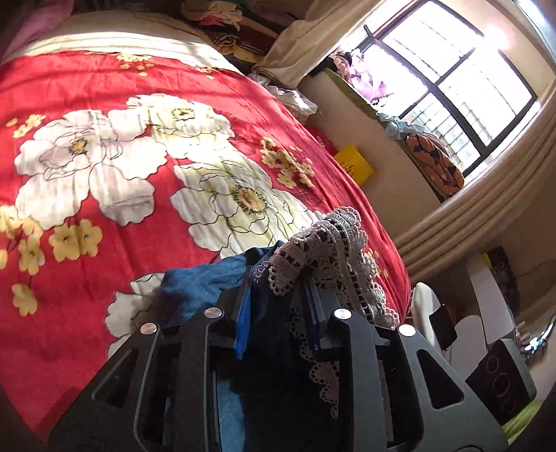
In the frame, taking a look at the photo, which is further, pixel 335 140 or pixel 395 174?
pixel 335 140

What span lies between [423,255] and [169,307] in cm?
154.0

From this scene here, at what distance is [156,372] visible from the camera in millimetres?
49

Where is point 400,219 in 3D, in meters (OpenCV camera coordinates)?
(0.915, -0.022, 1.403)

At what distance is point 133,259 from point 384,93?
2.42 metres

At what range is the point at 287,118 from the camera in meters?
0.48

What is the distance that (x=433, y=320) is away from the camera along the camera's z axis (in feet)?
1.63

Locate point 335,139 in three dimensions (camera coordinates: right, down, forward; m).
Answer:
(0.460, -0.651, 1.567)

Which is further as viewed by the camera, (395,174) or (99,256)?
(395,174)

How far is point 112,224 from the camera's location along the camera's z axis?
0.400ft

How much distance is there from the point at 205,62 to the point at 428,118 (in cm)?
220.3

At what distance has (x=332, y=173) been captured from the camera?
16.11 inches

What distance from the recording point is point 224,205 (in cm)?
20.5

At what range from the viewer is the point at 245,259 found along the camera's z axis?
16.0cm

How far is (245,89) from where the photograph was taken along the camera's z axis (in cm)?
44.0

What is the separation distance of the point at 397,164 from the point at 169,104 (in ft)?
5.05

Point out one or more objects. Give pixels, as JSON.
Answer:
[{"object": "bedspread", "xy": [87, 86]}]

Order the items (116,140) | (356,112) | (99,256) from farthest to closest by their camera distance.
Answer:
1. (356,112)
2. (116,140)
3. (99,256)
